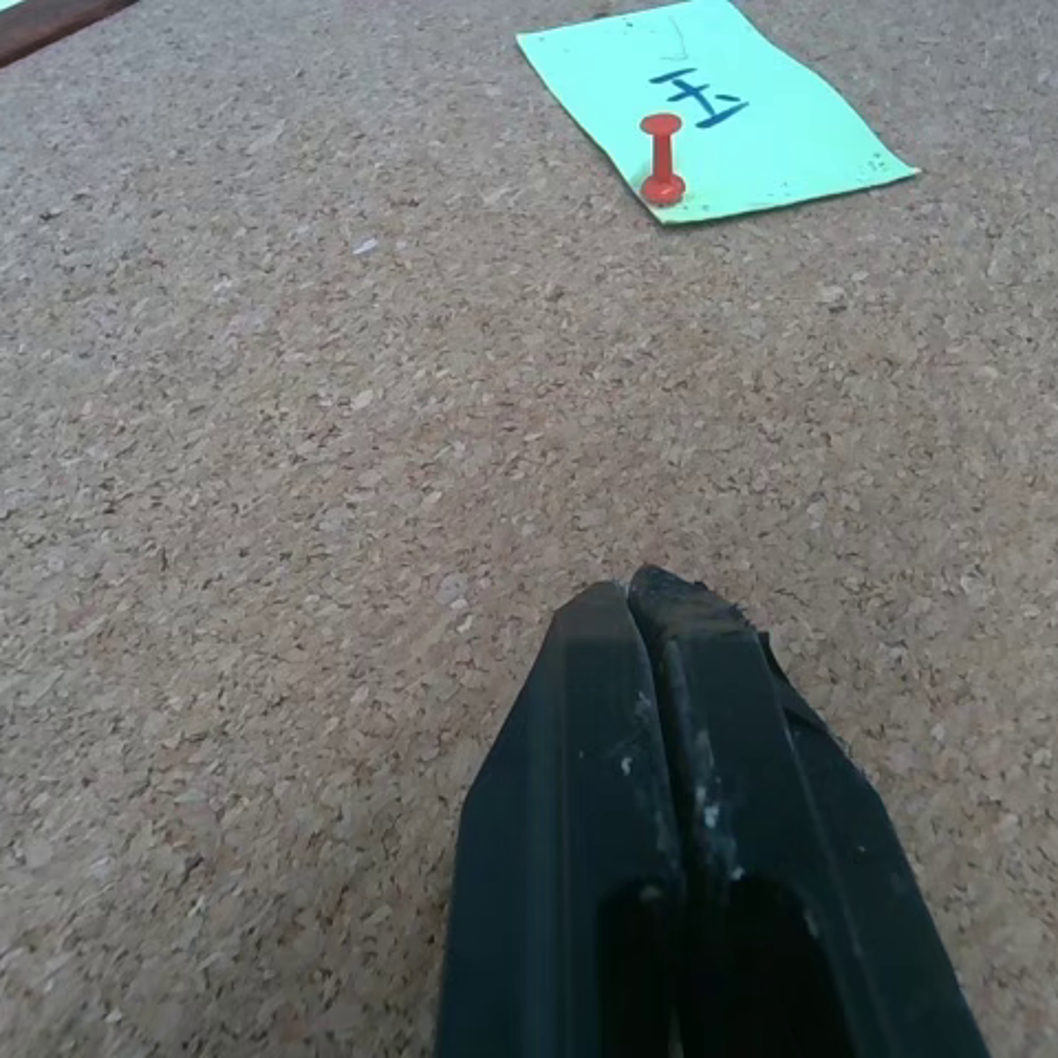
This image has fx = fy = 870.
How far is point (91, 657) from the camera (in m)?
0.10
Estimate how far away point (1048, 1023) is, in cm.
7.9
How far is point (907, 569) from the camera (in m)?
0.11
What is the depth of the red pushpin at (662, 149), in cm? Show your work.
Real size ≈ 1.5 cm
Edges: (662, 113), (662, 206)
Apparent size = 206 - 113 = 93 px
Distance = focal length · real size / apparent size = 870 · 1.5 / 93 = 14.0 cm
